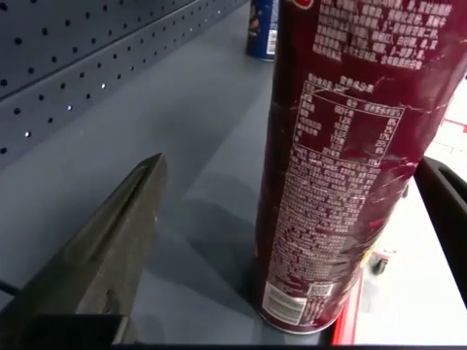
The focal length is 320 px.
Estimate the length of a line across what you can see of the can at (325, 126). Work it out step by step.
Actual span ≈ 6.0 cm
Edges: (272, 97), (412, 174)
Span in the image = √((412 - 272)² + (174 - 97)²) = 160 px
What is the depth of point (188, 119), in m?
0.354
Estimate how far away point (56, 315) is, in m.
0.064
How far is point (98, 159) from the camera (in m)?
0.295
